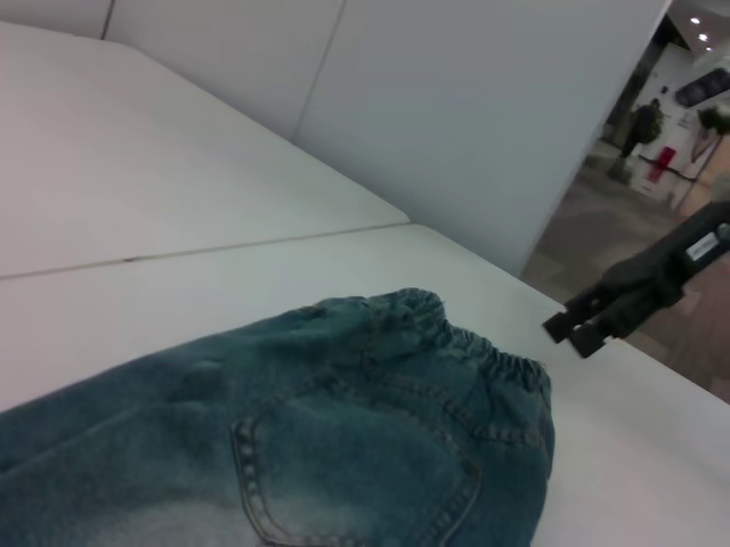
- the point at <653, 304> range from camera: 567 mm.
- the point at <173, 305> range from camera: 467 mm.
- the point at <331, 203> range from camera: 811 mm.
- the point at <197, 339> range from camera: 421 mm.
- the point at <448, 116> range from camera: 906 mm.
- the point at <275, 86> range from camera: 1019 mm.
